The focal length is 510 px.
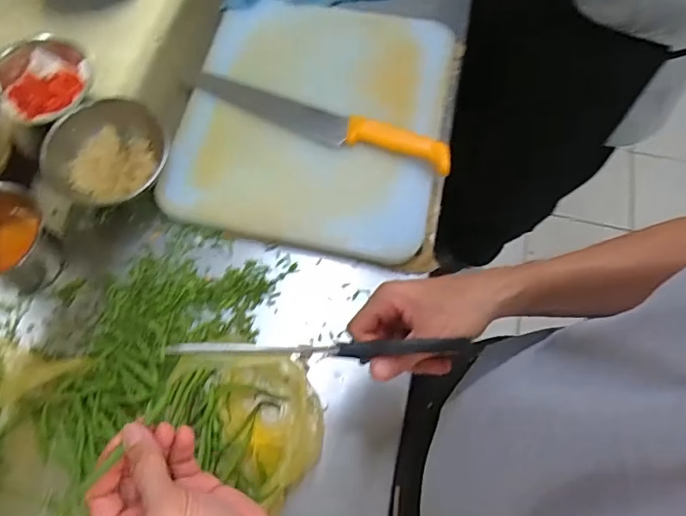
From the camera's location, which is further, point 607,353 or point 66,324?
point 66,324

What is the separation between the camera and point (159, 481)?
0.966 feet

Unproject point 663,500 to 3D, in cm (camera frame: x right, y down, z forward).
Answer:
(13.3, 10.3, 23.2)

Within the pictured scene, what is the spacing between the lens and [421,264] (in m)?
0.642

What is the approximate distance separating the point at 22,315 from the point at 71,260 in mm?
93

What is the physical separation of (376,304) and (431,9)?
2.109 feet

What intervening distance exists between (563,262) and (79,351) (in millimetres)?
521

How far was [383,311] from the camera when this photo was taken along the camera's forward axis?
0.432 m

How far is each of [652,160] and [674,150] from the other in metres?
0.069

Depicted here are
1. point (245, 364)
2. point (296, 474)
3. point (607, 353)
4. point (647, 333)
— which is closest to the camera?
point (647, 333)

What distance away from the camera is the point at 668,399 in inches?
10.07

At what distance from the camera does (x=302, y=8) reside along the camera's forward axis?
77.0 cm

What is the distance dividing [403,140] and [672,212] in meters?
1.648

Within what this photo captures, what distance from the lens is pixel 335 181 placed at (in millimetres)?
658

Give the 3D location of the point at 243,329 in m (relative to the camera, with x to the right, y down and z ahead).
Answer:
(-0.122, 0.086, 0.596)

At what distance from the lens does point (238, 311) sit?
603 mm

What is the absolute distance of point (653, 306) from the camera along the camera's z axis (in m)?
0.304

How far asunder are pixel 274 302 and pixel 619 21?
57.9 centimetres

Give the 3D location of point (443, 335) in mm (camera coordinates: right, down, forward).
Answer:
(76, 61, 408)

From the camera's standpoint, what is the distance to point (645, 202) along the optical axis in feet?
6.311

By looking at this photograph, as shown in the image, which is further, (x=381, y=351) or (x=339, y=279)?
(x=339, y=279)

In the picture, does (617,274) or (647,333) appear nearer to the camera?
(647,333)

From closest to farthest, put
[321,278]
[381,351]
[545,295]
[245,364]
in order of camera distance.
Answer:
[381,351], [545,295], [245,364], [321,278]
